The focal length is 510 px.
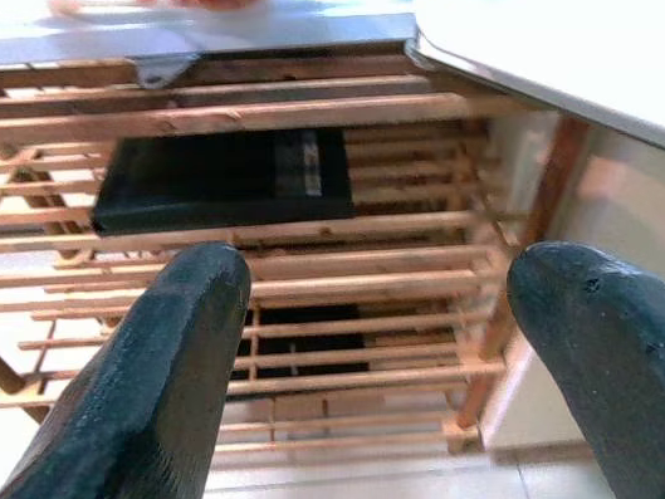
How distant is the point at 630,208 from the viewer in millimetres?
380

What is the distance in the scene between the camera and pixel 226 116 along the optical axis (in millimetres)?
332

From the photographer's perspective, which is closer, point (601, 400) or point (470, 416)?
point (601, 400)

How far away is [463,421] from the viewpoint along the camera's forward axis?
0.73 m

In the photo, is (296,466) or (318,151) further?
(296,466)

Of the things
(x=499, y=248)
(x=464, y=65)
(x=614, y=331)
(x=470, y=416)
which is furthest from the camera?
(x=470, y=416)

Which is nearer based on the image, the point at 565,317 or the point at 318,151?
the point at 565,317

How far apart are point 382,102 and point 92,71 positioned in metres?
0.21

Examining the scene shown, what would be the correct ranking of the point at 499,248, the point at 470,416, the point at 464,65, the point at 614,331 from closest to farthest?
the point at 614,331, the point at 464,65, the point at 499,248, the point at 470,416

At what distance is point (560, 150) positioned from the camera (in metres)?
0.37

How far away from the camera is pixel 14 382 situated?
2.008 feet

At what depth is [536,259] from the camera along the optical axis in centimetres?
9.3

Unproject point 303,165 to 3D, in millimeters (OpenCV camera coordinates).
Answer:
(-29, -84, 506)

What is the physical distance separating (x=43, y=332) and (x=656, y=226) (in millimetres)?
690

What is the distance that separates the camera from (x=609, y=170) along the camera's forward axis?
0.35 meters

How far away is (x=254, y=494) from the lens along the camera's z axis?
75.4cm

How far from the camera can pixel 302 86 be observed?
0.35 meters

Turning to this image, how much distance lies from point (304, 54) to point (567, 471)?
2.306 feet

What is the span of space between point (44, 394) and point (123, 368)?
2.194ft

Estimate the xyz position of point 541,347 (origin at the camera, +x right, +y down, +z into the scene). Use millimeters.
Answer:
(40, 19, 97)

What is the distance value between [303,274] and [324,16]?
0.24 metres

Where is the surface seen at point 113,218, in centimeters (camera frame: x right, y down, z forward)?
(-21.6, -3.1, 50.4)

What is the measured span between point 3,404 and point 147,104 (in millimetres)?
465
